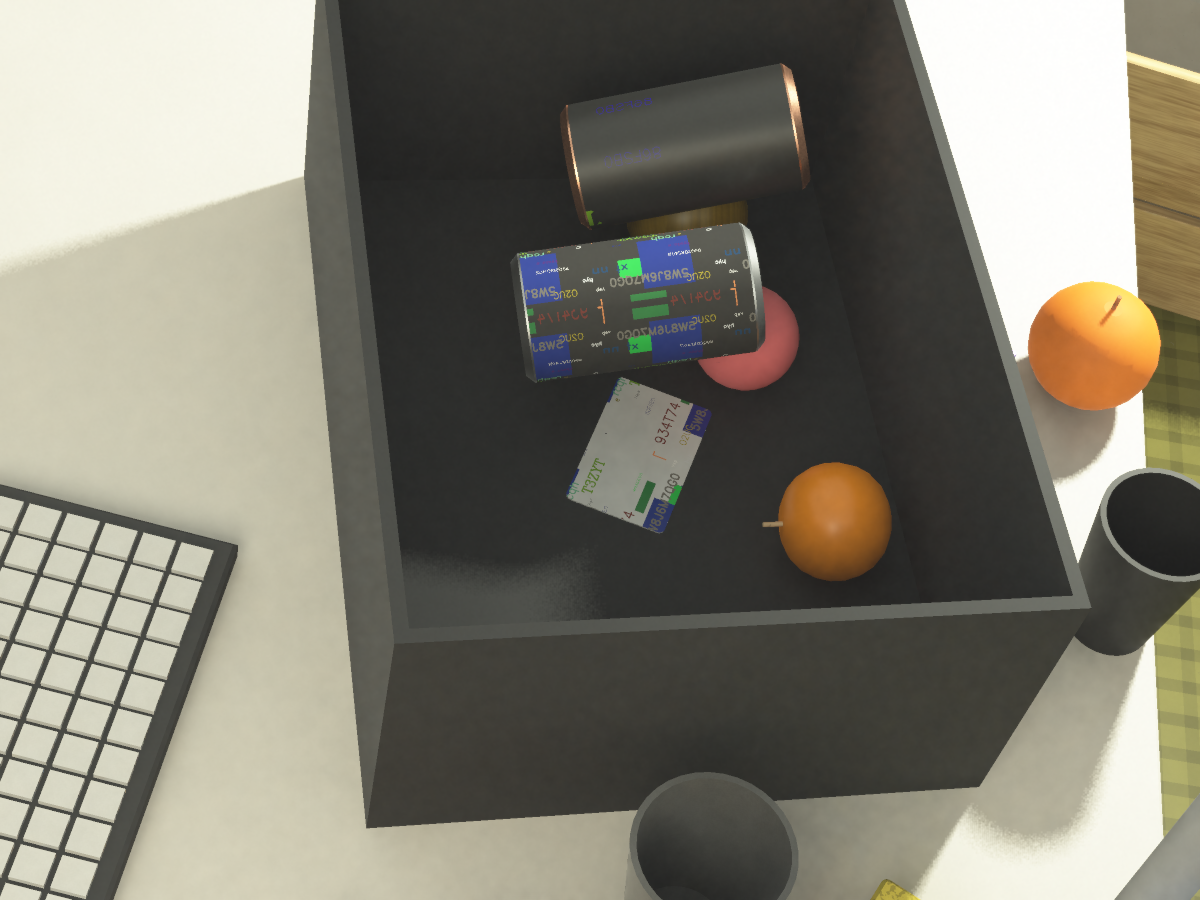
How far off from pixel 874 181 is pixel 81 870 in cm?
54.3

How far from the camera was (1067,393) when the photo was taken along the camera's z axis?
1232 millimetres

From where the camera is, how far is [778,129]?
1.156 meters

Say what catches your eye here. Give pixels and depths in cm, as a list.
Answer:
- can [638, 302]: 112.5 cm

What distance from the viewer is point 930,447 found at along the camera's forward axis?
1147mm

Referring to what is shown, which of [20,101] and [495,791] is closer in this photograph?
[495,791]

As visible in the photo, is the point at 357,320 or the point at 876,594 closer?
the point at 357,320

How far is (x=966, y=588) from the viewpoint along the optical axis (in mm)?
1105

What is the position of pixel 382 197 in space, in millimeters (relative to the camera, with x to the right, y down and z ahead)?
(-121, -141, 1271)

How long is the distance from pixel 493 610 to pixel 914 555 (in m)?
0.222

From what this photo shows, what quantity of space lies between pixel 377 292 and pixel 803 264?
0.243 m

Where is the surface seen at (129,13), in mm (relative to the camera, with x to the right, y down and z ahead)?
(-274, -254, 1326)

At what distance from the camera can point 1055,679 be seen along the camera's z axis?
1.158 metres

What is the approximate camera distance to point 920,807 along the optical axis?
1104 millimetres

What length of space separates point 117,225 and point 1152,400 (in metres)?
1.248

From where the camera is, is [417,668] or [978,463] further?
[978,463]

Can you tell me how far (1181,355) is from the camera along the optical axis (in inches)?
87.95

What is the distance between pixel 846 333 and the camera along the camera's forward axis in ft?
4.149
